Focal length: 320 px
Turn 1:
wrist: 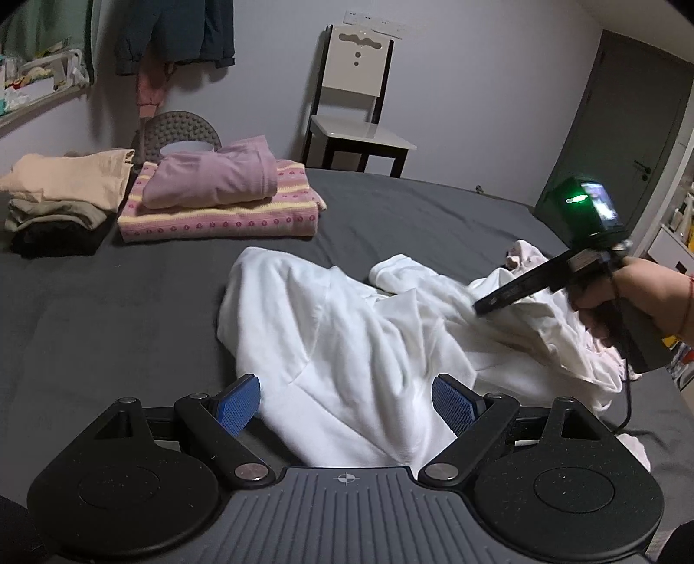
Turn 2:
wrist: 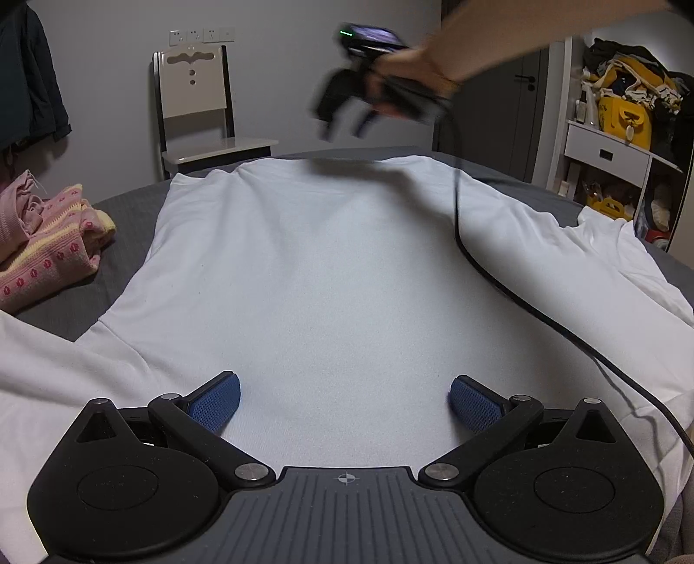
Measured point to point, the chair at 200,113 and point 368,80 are 131.6 cm apart.
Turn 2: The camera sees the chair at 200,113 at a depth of 123.7 cm.
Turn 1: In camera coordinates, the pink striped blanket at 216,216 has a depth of 38.9 cm.
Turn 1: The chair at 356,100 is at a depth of 149.3 cm.
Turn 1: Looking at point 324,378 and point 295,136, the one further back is point 295,136.
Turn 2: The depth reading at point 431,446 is 11.6 cm.
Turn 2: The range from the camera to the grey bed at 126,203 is 34.8 cm.
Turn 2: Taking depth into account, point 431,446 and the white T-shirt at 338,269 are 13.8 cm apart.
